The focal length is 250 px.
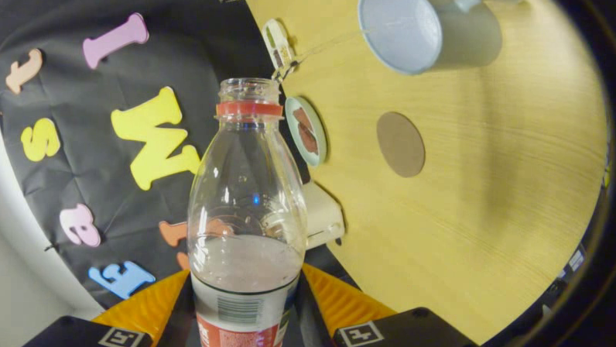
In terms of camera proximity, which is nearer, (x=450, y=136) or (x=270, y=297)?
(x=270, y=297)

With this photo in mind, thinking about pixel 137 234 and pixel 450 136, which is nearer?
pixel 450 136

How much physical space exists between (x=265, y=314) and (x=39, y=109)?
1.156m

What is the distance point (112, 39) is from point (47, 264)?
130.0cm

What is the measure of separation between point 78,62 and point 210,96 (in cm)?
57.5

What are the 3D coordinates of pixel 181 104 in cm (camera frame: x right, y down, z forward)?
(-41.8, -27.3, 73.4)

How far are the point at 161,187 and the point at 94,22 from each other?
834mm

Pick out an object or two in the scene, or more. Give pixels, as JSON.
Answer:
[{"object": "cup", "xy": [410, 25]}, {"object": "table", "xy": [482, 205]}]

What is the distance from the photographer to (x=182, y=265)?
85.8 centimetres

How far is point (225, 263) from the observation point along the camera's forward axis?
0.095m

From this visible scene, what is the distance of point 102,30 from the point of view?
1.728ft

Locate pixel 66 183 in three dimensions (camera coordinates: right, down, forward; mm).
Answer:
(-938, 62, 636)

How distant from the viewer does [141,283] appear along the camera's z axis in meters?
0.819

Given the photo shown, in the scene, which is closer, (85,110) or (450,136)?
(450,136)

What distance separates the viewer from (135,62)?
62.8 centimetres

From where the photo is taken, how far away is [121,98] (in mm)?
650

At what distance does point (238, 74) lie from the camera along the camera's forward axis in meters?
0.772

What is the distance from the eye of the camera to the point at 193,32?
2.202 ft
